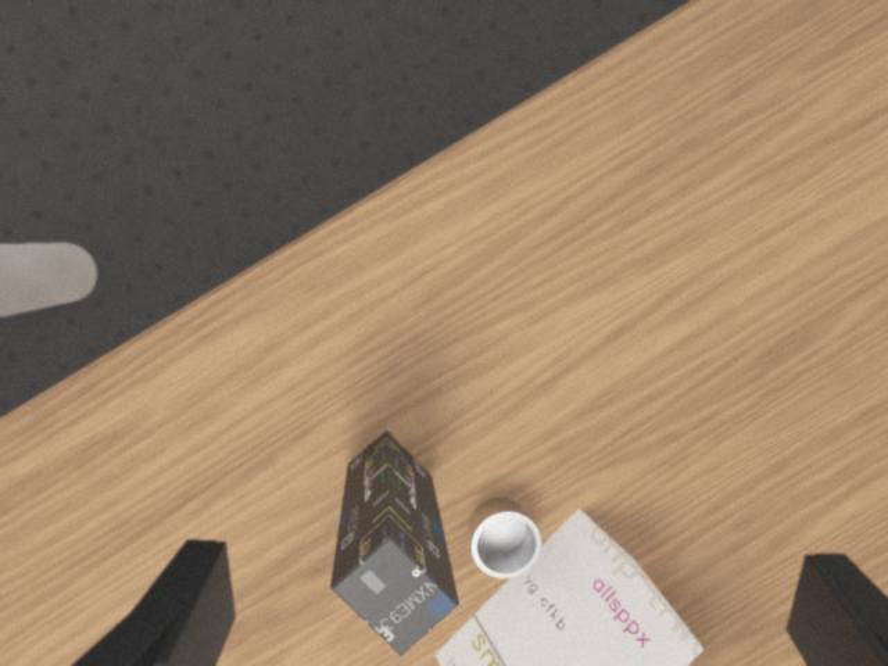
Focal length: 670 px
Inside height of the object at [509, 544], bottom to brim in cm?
1.7
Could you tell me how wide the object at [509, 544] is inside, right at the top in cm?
2.6
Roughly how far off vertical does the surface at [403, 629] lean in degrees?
90
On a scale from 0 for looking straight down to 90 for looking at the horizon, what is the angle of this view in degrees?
10
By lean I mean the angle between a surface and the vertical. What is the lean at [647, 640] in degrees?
29
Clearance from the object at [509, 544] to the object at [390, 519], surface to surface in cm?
2.4
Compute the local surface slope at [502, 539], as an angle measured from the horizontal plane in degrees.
0
